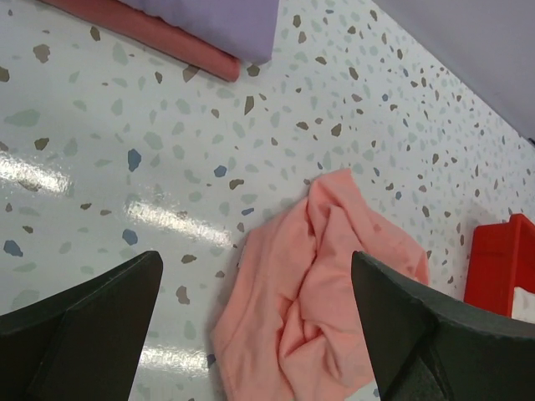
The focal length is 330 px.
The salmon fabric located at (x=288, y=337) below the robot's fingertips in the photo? Yes.
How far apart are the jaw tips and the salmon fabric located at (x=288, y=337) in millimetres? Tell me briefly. Estimated at 225 mm.
